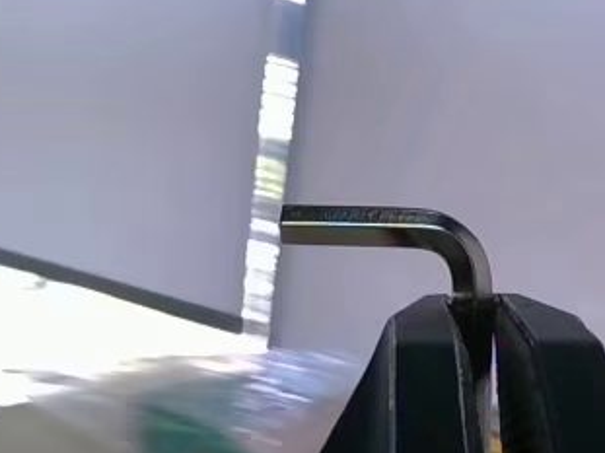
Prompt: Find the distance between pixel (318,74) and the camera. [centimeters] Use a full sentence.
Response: In this image, the depth of pixel (318,74) is roughly 81.1 centimeters.

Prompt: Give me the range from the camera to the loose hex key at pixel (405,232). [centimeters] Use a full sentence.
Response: The photo places the loose hex key at pixel (405,232) at a depth of 9.9 centimeters.

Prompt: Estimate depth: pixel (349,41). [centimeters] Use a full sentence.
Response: Pixel (349,41) sits 79.6 centimeters from the camera.

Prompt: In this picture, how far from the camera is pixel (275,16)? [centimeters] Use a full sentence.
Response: Measured from the camera, pixel (275,16) is 83.2 centimeters away.

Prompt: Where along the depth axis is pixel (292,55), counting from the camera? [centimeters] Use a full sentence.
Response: Pixel (292,55) sits 82.2 centimeters from the camera.

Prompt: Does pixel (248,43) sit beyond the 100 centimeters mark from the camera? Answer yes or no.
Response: no

